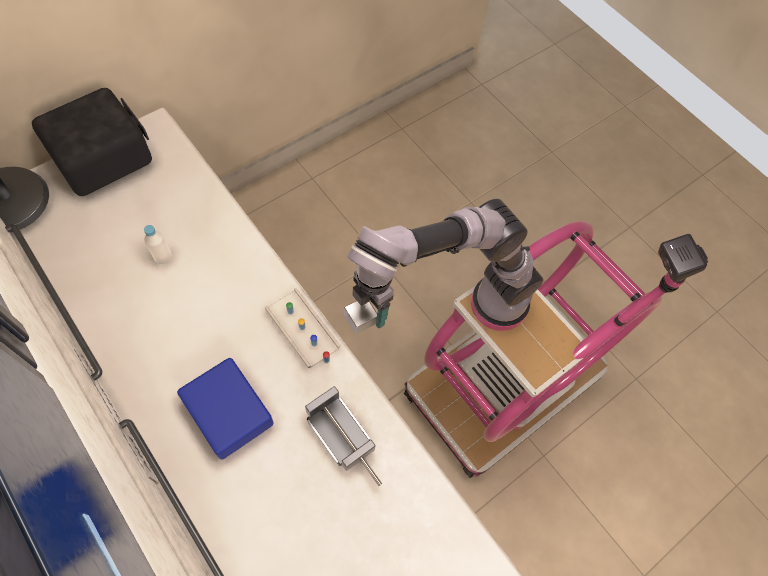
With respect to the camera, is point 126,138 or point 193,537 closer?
point 193,537

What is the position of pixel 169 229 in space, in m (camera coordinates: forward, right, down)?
(2.247, -0.755, -0.206)

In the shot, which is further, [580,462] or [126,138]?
[580,462]

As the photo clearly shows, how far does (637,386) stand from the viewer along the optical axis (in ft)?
9.756

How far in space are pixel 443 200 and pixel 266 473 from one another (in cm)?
191.1

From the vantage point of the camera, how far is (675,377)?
3006 millimetres

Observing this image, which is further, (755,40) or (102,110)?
(755,40)

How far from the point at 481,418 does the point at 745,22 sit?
8.924 feet

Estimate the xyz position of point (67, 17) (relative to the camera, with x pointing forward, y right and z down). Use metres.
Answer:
(2.070, -1.026, -0.877)

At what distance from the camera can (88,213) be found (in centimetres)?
225.6

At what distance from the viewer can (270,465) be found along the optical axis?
190.8 centimetres

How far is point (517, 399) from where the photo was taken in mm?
2017

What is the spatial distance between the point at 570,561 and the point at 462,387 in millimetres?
824

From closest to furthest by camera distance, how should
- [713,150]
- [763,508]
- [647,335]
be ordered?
[763,508] → [647,335] → [713,150]

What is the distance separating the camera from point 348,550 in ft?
5.958

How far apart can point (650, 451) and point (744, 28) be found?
2.385m

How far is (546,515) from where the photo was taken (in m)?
2.689

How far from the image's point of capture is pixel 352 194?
3.355 metres

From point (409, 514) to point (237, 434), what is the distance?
554 mm

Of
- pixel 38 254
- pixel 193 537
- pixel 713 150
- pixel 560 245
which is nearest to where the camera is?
pixel 193 537

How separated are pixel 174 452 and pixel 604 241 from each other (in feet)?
7.821

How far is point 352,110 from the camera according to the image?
3.455 metres

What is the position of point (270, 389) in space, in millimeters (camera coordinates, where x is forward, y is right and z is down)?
(2012, -358, 320)
